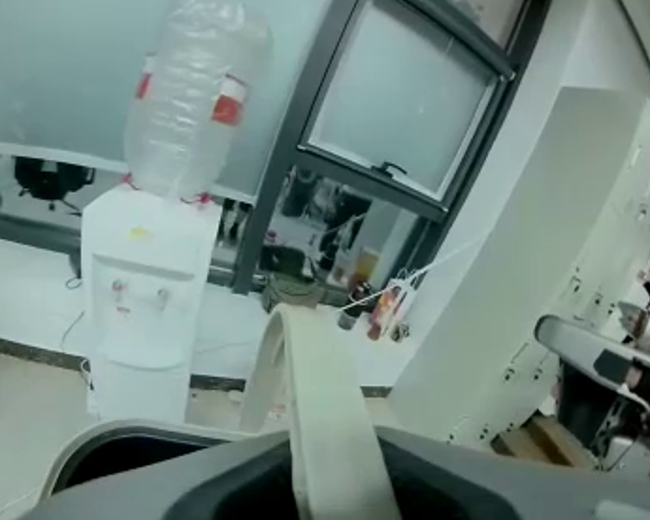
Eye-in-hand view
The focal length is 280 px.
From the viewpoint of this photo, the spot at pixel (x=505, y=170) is 120.0 centimetres away.
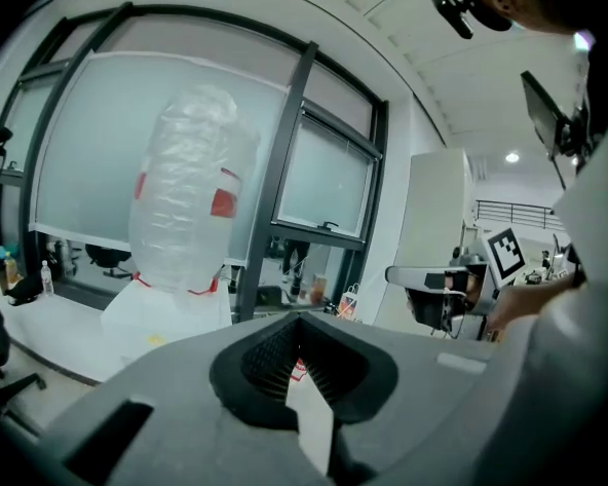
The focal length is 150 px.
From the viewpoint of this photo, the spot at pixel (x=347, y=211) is 123.6 centimetres away.
